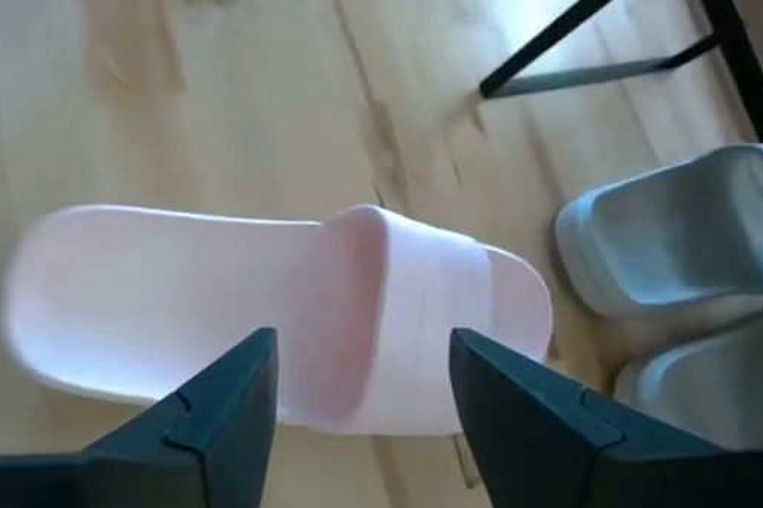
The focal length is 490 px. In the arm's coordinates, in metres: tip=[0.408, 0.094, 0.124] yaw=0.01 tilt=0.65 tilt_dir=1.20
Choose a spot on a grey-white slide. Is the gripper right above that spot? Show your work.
Grey-white slide: pixel (684, 236)
Spot straight below the gripper: (276, 367)
Gap right in the image ≈ 0.269 m
Gap up in the image ≈ 0.088 m
Image right, in the arm's axes = (cos(yaw), sin(yaw)) = (cos(0.01), sin(0.01)) = (1.000, 0.010)
Image up, in the arm's axes = (-sin(yaw), cos(yaw)) = (-0.010, 1.000)
Move = gap right · image right + gap up · image up = 0.269 · (1.000, 0.010) + 0.088 · (-0.010, 1.000) = (0.268, 0.091) m
Goal = tip + move = (0.408, 0.094) + (0.268, 0.091) = (0.676, 0.185) m
Distance to move = √(0.268² + 0.091²) = 0.283 m
Lined up (within 0.02 m)? 0.283 ≥ 0.02, so no
